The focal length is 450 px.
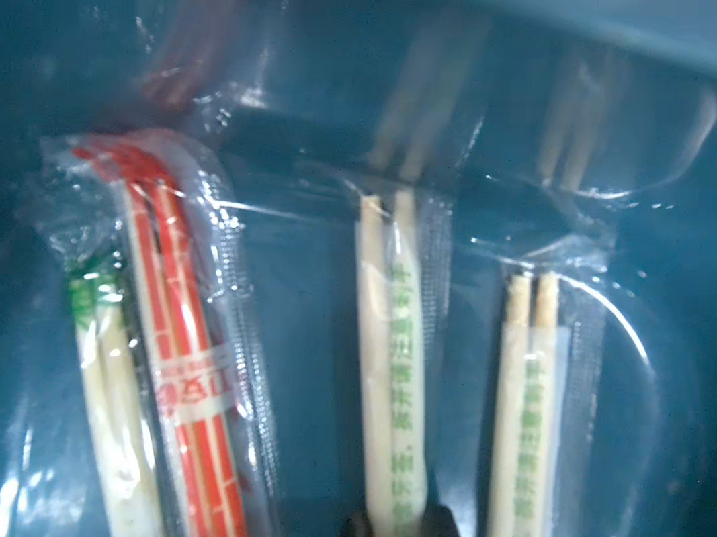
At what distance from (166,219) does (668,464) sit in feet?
0.35

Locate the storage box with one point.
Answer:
[681, 7]

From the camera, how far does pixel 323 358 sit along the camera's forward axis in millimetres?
91

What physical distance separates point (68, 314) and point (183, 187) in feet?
0.11

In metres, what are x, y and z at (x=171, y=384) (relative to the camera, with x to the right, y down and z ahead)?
(-0.034, 0.020, 0.087)

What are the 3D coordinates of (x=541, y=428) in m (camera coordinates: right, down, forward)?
(0.038, 0.031, 0.089)

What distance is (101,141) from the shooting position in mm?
86

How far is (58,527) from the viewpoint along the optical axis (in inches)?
3.73

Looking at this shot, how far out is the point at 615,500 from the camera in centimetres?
8.9

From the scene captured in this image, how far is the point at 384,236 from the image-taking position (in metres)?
0.09

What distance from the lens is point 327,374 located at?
92 mm

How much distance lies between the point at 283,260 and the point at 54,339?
0.05 metres

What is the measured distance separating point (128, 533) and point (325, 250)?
2.50 inches

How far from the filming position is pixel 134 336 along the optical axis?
8.9 cm

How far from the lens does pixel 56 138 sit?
8.8 centimetres

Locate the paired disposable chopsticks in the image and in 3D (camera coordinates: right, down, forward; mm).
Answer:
(389, 340), at (6, 13, 87)
